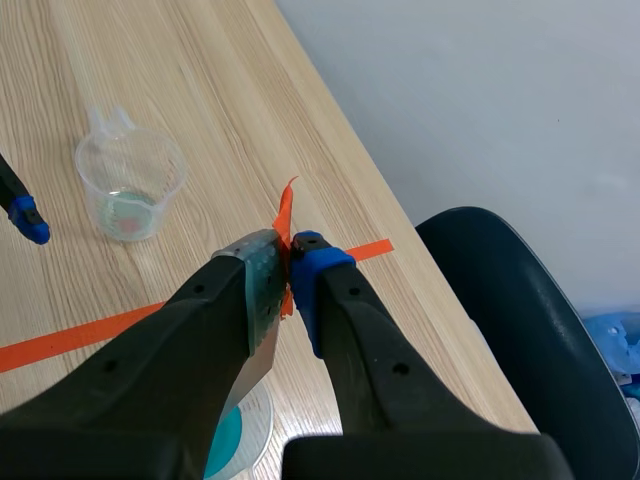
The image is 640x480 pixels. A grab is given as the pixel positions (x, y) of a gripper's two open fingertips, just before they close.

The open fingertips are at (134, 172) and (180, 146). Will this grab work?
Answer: Yes

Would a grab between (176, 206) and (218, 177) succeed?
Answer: No

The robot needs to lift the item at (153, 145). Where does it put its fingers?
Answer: [[105, 171], [192, 175]]

